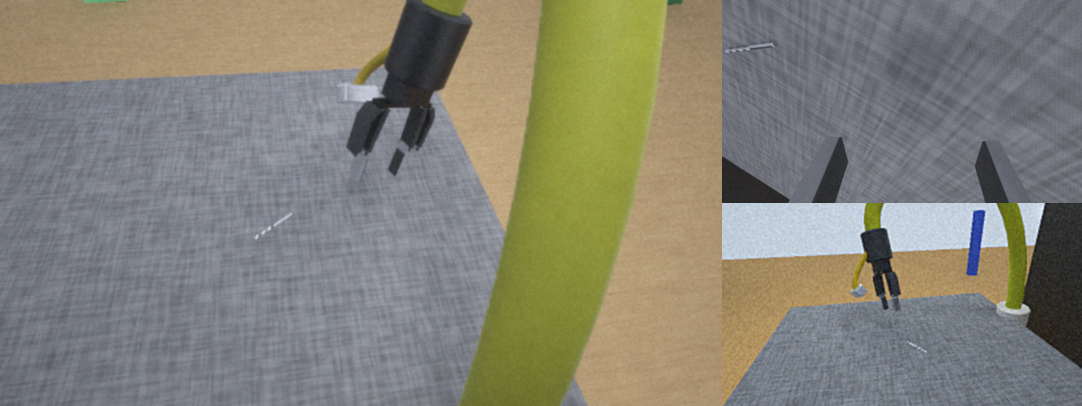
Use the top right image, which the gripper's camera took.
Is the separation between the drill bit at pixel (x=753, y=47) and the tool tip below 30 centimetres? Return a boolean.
true
